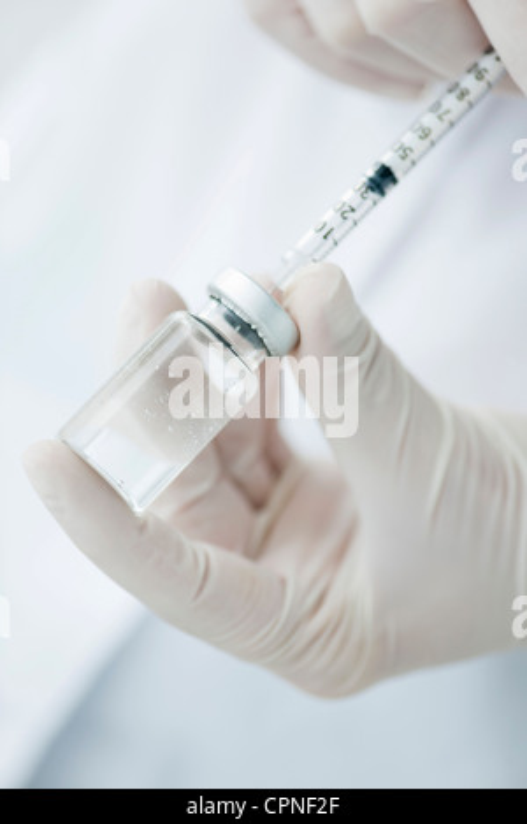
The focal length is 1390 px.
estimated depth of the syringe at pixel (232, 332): 20 centimeters
